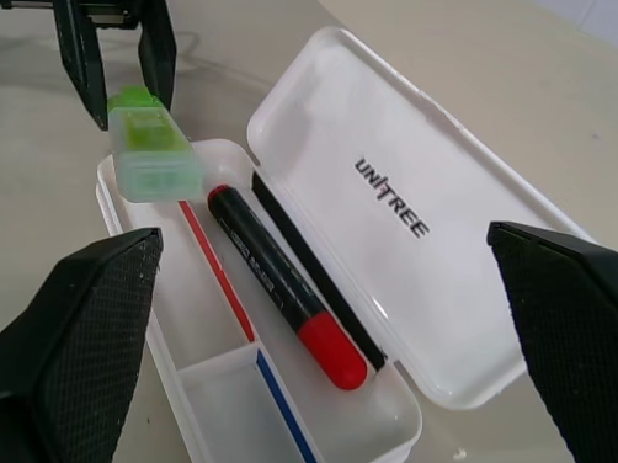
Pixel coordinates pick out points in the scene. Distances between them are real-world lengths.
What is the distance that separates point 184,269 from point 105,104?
0.288 feet

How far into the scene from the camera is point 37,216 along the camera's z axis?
24.4cm

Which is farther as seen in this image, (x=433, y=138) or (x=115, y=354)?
(x=433, y=138)

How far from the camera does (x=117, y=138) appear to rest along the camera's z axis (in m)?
0.199

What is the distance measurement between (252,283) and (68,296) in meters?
0.179

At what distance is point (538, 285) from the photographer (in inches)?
3.41

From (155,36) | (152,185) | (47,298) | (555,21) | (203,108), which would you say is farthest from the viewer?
(555,21)

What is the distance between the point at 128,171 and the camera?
7.40 inches

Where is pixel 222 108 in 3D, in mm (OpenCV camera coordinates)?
(-64, -90, 348)

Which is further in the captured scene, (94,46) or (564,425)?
(94,46)

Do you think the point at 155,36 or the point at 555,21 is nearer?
the point at 155,36

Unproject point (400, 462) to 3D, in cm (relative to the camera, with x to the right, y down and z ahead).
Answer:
(3.6, 9.1, 19.6)

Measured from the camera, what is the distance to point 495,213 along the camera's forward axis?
19.8 centimetres

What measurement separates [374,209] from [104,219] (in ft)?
0.461

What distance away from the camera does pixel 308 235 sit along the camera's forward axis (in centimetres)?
25.9

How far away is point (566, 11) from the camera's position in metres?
0.698

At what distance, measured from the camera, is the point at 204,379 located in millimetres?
199

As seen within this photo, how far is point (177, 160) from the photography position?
195 millimetres

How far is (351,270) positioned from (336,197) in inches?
1.54

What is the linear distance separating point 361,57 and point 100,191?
15.6 centimetres

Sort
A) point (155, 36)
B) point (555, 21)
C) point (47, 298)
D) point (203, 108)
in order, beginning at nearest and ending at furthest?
point (47, 298) < point (155, 36) < point (203, 108) < point (555, 21)

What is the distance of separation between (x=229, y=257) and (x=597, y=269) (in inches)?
7.76

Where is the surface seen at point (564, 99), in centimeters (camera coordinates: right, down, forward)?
(25.8, -13.5, 49.1)
